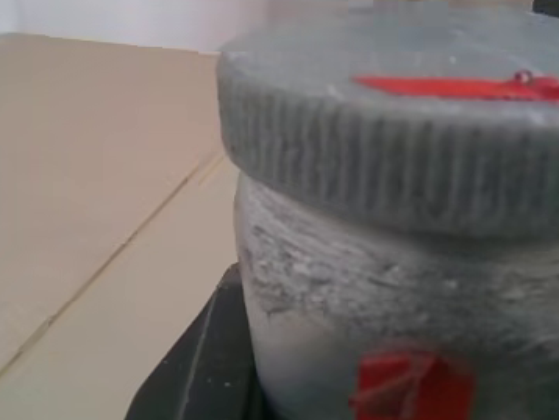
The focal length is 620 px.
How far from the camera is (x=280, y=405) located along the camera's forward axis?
0.204 feet

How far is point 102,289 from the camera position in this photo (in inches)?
13.31

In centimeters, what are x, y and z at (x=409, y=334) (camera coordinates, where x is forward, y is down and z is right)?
(5.3, 1.1, 1.2)

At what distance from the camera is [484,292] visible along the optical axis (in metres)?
0.051

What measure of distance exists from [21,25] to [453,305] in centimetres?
91.2

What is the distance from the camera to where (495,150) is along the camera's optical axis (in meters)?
0.049

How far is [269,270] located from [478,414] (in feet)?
0.077

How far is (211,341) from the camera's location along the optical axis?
0.069 metres

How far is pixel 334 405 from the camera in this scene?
5.8 centimetres

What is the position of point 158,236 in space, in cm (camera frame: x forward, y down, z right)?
(37.9, 1.6, -7.2)

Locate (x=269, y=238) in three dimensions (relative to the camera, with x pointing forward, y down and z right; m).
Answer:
(0.059, 0.003, -0.001)

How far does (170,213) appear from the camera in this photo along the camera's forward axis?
0.402 meters

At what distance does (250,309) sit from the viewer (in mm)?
63

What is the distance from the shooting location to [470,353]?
0.052m
